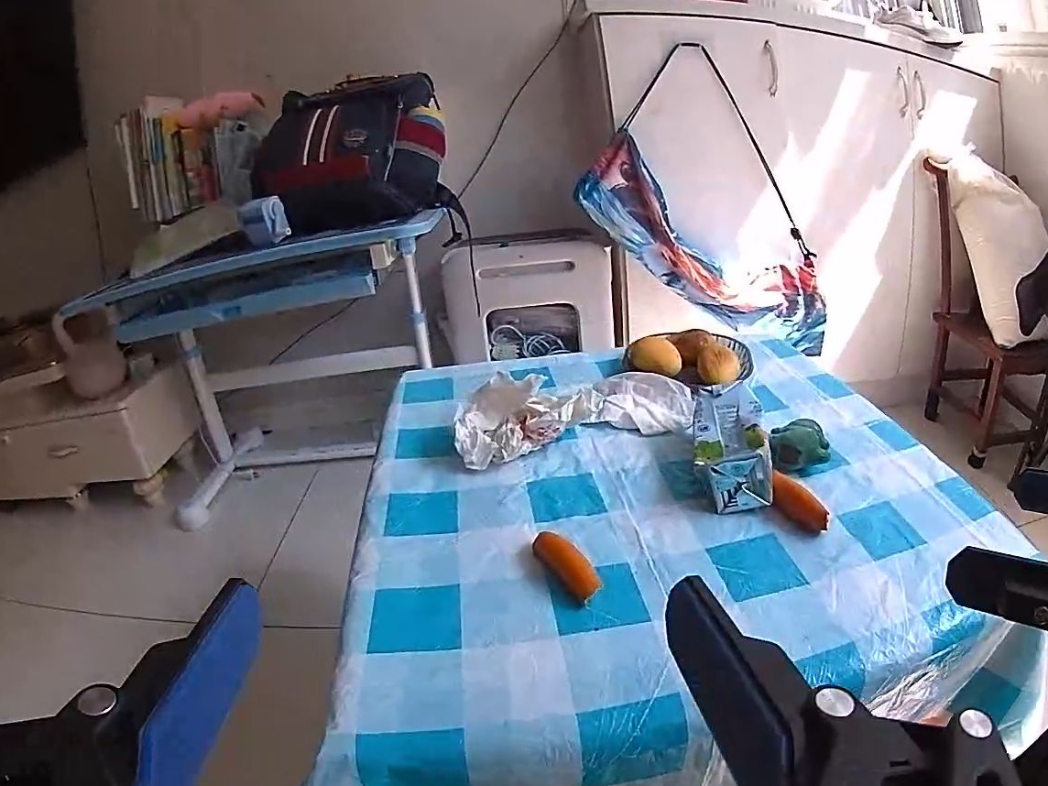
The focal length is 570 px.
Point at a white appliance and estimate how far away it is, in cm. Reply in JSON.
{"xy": [543, 285], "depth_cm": 113.2}
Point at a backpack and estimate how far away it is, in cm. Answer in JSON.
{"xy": [354, 153], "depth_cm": 84.3}
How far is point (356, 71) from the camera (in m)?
1.15
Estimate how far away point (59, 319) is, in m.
1.09
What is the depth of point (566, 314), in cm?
117.7
